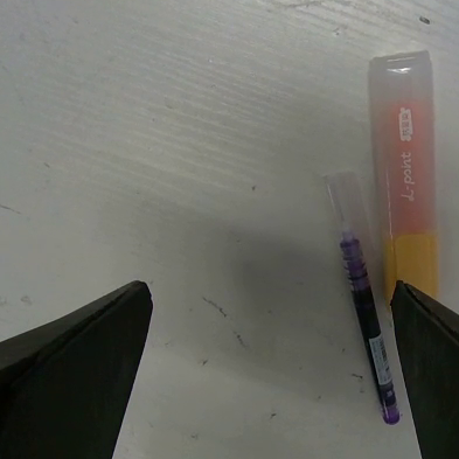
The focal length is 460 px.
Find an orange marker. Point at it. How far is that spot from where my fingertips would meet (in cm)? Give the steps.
Where the fingertips would meet: pixel (270, 292), depth ≈ 14.9 cm
Orange marker: pixel (402, 117), depth ≈ 18.7 cm
Ahead = object depth - fingertip depth = 18.7 - 14.9 = 3.8 cm
Right of the fingertips ≈ 5.2 cm
Down from the fingertips ≈ -6.7 cm
Total distance = √(ahead² + right² + down²) = √(3.8² + 5.2² + (-6.7)²) = 9.3 cm
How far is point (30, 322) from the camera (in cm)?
24.8
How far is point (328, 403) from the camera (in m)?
0.26
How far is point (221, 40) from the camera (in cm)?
18.5
